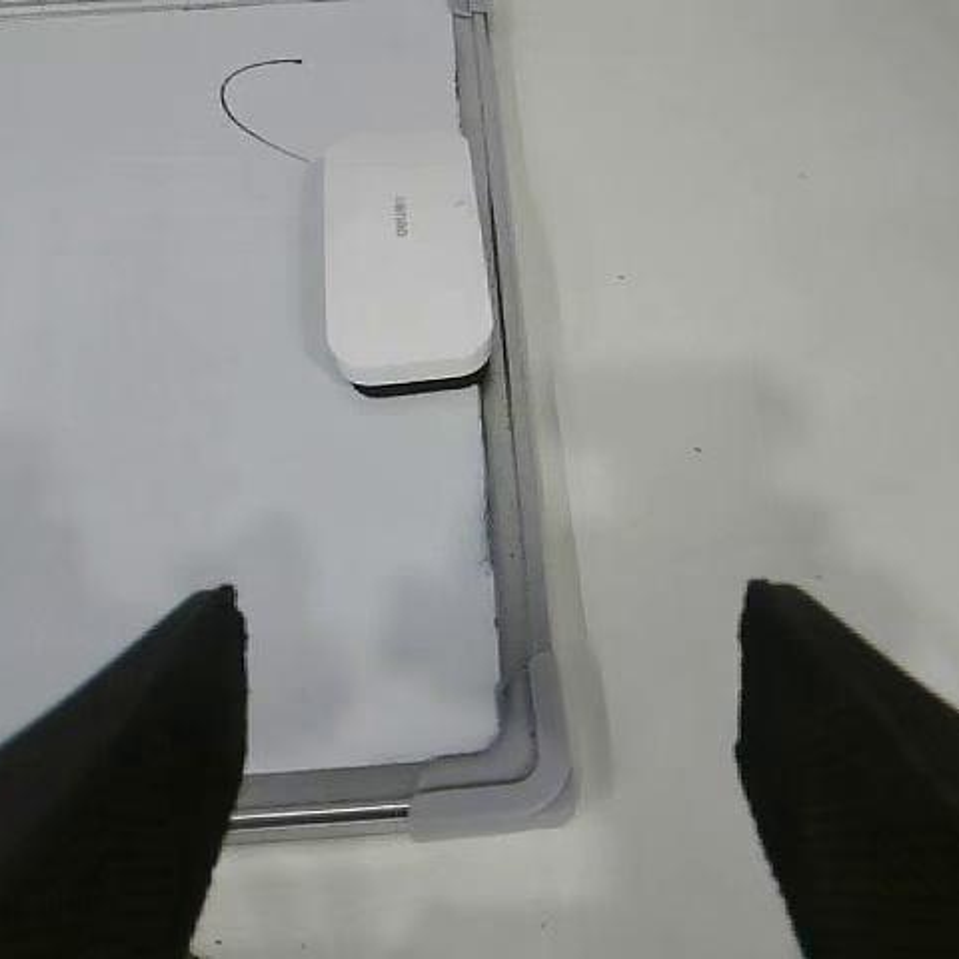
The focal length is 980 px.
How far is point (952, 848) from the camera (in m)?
0.073
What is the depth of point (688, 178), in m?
0.457
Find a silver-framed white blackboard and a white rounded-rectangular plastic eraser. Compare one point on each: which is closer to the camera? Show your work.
Silver-framed white blackboard: at (516, 600), depth ≈ 32.5 cm
White rounded-rectangular plastic eraser: at (406, 256), depth ≈ 39.5 cm
Compare the depths: 32.5 < 39.5
Answer: silver-framed white blackboard
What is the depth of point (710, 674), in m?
0.323
